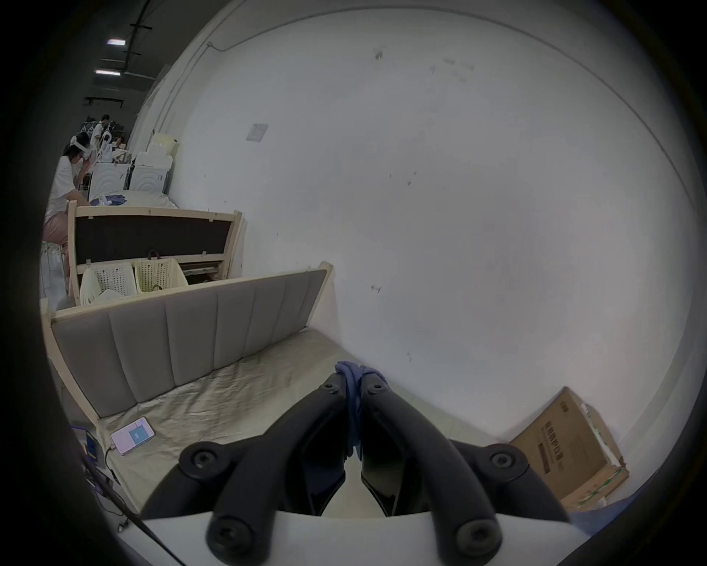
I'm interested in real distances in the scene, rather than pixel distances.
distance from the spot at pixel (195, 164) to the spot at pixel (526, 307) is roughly 314 cm
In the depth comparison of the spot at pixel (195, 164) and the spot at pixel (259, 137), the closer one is the spot at pixel (259, 137).
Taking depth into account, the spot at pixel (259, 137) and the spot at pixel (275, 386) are 168 cm apart.
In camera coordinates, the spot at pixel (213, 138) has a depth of 151 cm.
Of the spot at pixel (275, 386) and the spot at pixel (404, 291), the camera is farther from the spot at pixel (404, 291).
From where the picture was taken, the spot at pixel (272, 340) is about 91 cm away.
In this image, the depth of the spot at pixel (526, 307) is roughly 76 cm.
